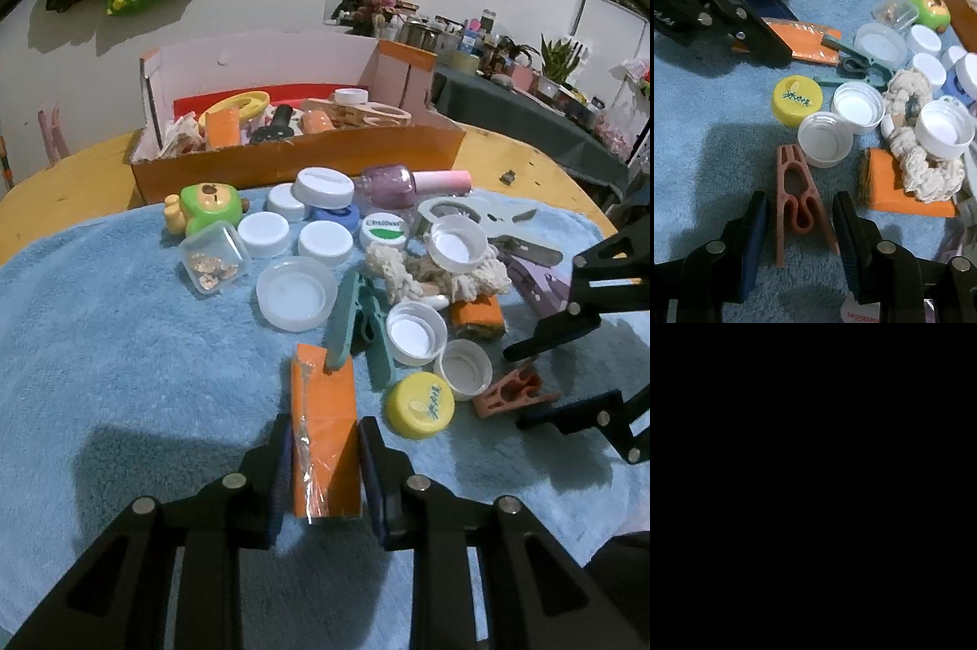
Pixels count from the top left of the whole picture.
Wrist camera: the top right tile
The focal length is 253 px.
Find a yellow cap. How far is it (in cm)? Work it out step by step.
Pixel: (796, 101)
Endpoints: (773, 115), (816, 82)
Apparent size = √((816 − 773)² + (115 − 82)²) = 54 px
Real size ≈ 3.2 cm
Distance from the camera = focal length × real size / apparent size = 253 × 3.2 / 54 = 15.0 cm
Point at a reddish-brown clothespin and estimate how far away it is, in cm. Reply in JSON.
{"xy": [796, 201], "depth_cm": 11.8}
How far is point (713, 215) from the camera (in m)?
0.12
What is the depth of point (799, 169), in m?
0.13
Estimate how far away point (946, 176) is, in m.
0.11
